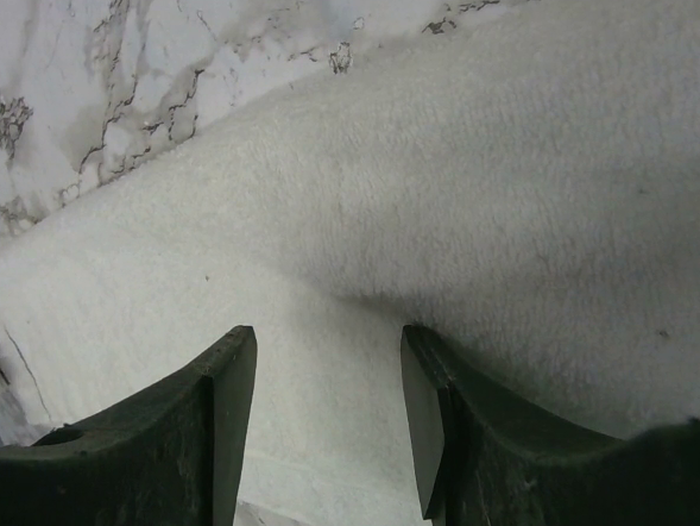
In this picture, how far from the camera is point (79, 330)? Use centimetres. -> Approximately 31.6 centimetres.
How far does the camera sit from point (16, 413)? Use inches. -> Approximately 22.8 inches.
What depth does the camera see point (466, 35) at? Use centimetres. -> Approximately 11.3 centimetres.
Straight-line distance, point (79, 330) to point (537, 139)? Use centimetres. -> Approximately 30.1 centimetres.
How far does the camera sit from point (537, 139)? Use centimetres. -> Approximately 10.8 centimetres.
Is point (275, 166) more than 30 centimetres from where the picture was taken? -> Nope.
